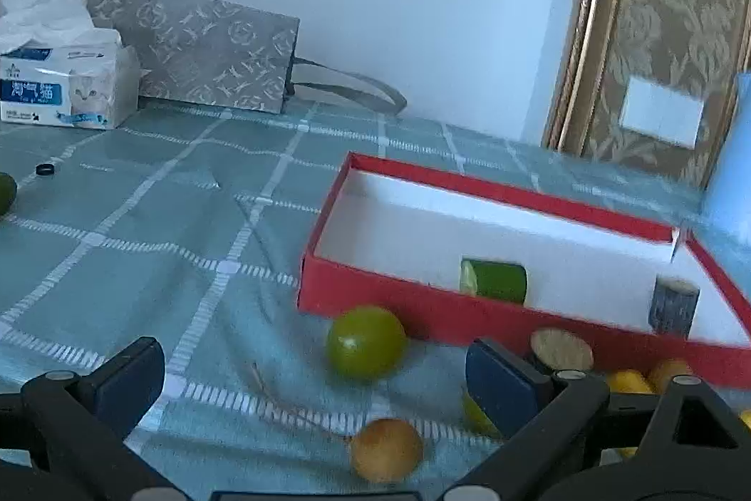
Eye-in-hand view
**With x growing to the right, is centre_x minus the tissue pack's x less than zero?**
No.

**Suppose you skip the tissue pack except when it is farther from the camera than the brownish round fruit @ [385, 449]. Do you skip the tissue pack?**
No.

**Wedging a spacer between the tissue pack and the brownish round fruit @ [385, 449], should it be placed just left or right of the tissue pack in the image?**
Right.

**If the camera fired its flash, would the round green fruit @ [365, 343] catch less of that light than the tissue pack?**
No.

